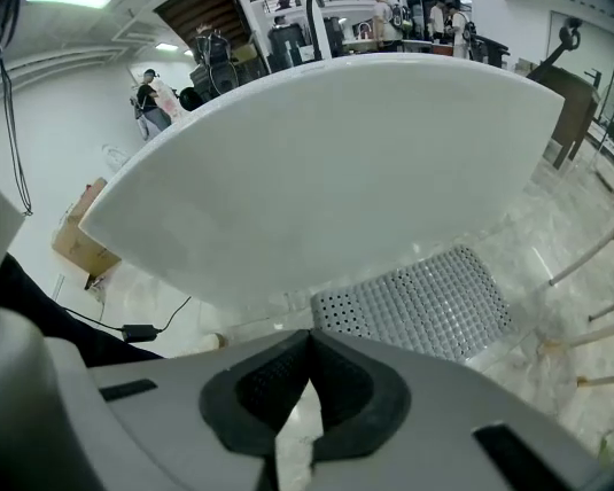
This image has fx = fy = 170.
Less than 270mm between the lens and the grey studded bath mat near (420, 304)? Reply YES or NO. NO
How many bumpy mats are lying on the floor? Just one
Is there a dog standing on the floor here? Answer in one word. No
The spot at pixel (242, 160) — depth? 219mm
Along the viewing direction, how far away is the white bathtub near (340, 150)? 233mm
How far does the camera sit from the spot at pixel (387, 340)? 467mm
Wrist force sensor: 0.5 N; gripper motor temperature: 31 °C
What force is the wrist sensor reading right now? The wrist force sensor reads 0.5 N.
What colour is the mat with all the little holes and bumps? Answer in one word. Grey
